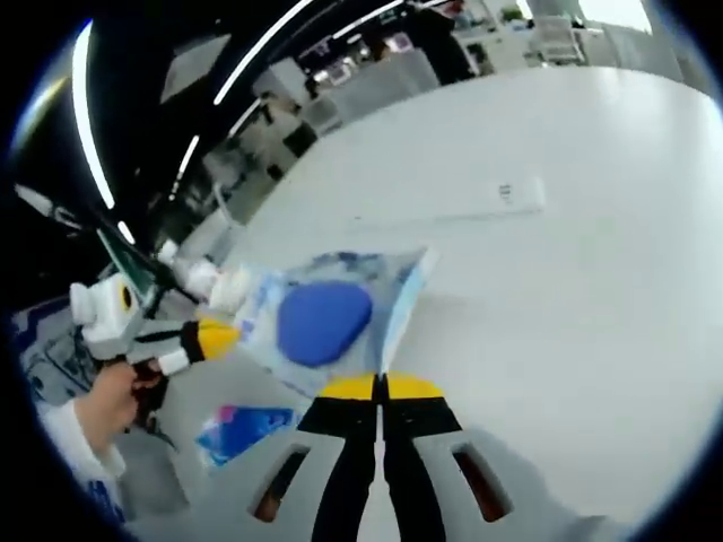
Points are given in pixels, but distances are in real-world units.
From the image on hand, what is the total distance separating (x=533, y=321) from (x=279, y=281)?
0.244m

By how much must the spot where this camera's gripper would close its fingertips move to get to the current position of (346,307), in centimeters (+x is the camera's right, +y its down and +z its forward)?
(-3.1, -2.4, 4.4)

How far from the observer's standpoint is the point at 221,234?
63.70 inches

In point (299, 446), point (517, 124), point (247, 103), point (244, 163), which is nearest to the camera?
point (299, 446)

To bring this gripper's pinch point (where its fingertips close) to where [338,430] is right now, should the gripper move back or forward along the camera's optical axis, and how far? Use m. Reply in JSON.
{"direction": "back", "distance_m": 0.069}

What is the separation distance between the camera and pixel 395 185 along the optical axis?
32.8 cm

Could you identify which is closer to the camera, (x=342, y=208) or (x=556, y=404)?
(x=556, y=404)

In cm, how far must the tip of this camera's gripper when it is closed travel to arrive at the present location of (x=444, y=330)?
6.0

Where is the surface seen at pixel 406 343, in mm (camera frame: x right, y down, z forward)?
(26, 62, 181)

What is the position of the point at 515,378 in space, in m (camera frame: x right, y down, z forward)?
(0.091, 0.073, 0.120)

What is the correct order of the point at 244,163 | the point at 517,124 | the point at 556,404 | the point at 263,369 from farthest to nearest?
the point at 244,163 → the point at 517,124 → the point at 263,369 → the point at 556,404

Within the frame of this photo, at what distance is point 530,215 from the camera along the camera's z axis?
0.182 meters

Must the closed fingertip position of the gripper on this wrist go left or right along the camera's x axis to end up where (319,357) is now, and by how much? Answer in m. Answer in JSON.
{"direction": "left", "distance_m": 0.050}

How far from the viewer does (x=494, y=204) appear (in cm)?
21.3

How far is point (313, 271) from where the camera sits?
0.234 meters

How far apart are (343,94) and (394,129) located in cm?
50.0

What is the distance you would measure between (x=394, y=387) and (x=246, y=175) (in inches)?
187.34

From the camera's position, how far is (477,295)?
0.172m

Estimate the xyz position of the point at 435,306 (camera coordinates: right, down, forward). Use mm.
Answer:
(50, 33, 186)

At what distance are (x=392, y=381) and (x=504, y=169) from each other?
0.838 ft

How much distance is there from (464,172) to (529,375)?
9.42 inches

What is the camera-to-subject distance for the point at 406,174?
0.333 m

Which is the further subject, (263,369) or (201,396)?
(201,396)

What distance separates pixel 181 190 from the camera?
10.613 feet

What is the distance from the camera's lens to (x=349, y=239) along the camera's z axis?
308 mm

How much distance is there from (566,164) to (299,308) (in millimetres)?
319

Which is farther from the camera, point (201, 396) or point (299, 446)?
point (201, 396)
